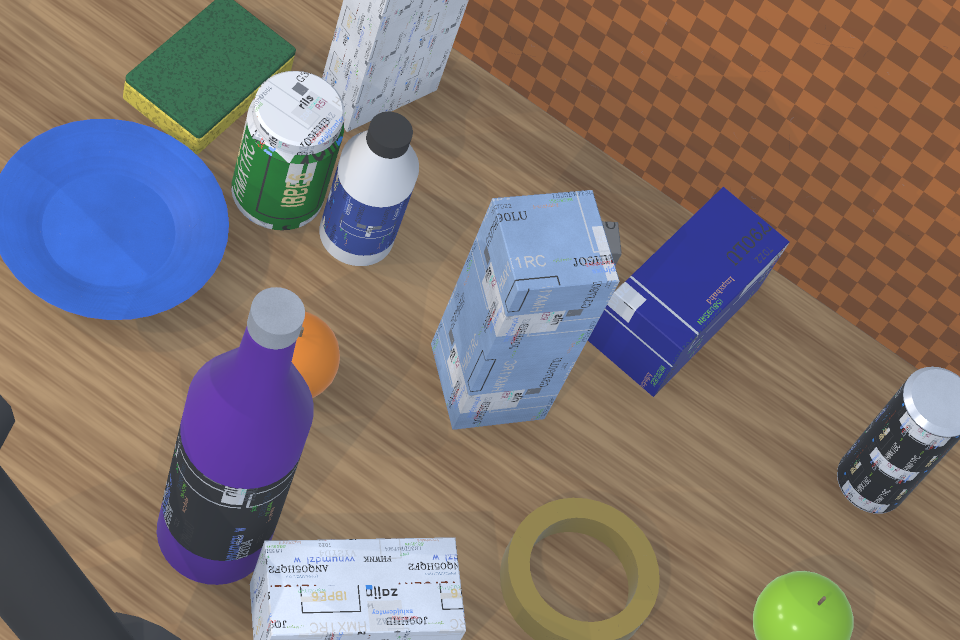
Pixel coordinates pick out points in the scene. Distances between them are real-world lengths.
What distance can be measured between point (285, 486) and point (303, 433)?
2.49 inches

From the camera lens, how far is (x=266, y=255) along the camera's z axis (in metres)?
1.583

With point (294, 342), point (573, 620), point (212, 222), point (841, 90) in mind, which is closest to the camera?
point (294, 342)

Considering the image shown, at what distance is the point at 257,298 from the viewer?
1215mm

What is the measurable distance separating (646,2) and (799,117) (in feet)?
0.581

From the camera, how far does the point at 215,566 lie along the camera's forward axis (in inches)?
56.08

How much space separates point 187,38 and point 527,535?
0.452 m

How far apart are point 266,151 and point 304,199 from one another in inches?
2.34

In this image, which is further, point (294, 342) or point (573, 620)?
point (573, 620)

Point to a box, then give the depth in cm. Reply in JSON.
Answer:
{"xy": [358, 590], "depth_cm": 139.2}

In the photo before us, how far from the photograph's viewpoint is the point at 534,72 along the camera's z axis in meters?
2.206

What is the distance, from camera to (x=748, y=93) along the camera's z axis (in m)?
2.049

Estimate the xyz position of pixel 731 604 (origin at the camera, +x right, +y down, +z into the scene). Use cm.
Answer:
(17.4, 19.7, 152.8)

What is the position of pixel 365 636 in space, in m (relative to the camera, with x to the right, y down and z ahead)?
(-0.072, 0.199, 1.385)

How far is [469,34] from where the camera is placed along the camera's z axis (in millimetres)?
2223

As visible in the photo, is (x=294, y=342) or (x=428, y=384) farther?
(x=428, y=384)

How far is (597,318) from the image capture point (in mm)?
1441

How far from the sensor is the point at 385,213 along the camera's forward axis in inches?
60.49
